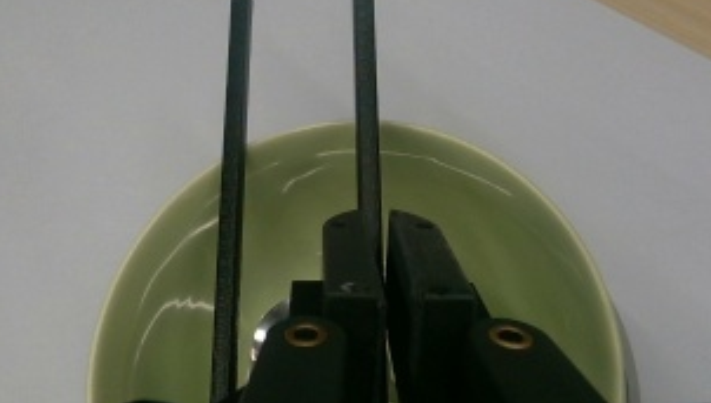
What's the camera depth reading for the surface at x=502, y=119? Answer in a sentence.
From where the picture was taken, the surface at x=502, y=119 is about 233 millimetres away.
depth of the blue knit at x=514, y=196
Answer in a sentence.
I don't see any blue knit in this image.
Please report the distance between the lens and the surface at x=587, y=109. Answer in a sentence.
In camera coordinates, the surface at x=587, y=109 has a depth of 232 millimetres.
